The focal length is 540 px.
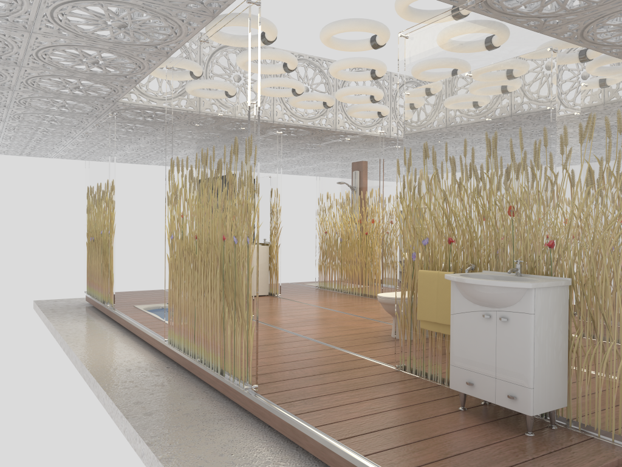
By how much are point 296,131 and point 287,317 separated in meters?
4.03

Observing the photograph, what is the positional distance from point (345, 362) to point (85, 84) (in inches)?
182

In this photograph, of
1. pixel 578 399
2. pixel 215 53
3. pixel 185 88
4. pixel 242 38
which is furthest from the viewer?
pixel 185 88

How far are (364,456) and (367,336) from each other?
2879 millimetres

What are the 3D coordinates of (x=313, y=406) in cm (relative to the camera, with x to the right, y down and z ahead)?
(2, 106, 331)

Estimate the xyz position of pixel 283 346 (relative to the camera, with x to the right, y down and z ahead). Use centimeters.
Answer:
(-25, 104, 496)

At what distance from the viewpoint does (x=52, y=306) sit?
8440 mm

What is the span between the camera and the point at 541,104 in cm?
311

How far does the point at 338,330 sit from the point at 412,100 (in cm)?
273

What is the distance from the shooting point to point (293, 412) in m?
3.20

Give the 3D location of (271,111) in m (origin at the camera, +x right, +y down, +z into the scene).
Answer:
(-0.65, -1.98, 8.74)

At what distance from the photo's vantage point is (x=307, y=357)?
455 centimetres

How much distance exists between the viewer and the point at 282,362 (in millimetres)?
4382

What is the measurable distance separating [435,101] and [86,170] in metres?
6.54

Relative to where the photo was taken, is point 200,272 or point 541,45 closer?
point 541,45

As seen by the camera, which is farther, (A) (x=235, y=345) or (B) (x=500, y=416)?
(A) (x=235, y=345)

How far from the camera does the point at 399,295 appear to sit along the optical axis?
414cm

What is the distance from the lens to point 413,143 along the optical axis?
4015 millimetres

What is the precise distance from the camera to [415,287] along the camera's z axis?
13.1ft

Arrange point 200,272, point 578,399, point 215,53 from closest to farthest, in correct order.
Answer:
1. point 578,399
2. point 215,53
3. point 200,272

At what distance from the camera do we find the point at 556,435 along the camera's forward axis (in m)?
2.89

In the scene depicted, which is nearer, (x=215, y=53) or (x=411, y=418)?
(x=411, y=418)

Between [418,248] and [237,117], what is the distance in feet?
5.26
